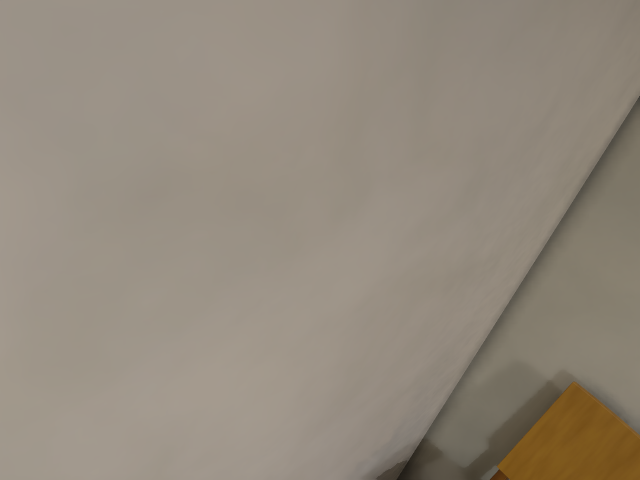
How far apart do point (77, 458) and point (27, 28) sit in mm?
411

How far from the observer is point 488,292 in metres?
1.045

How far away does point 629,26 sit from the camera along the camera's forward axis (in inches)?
28.11

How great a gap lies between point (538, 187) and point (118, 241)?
0.739 meters

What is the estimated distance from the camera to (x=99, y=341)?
1.354 feet

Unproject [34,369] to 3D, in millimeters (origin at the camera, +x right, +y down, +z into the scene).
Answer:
(-225, 102, 386)

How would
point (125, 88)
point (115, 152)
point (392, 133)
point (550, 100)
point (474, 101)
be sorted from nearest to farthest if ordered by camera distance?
point (125, 88) → point (115, 152) → point (392, 133) → point (474, 101) → point (550, 100)

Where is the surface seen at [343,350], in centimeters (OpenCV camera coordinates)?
(3.6, 16.8, 74.2)

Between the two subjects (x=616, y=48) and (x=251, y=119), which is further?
(x=616, y=48)

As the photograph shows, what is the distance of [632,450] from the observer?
0.985 meters

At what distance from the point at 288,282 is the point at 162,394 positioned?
0.176m

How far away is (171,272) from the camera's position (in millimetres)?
419

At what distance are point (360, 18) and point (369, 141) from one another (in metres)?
0.126

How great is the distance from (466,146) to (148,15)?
436 millimetres

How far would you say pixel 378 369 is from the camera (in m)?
0.890

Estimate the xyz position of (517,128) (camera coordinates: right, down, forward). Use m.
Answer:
(0.273, -0.154, 0.677)

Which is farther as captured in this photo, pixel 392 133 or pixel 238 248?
pixel 392 133

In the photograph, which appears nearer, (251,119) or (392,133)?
(251,119)

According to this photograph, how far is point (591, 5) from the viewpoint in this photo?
0.608 meters

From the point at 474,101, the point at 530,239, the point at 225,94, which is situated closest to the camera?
the point at 225,94

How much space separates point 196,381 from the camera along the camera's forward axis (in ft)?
1.772

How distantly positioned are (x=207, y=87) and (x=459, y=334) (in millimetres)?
906

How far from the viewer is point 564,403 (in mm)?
1074
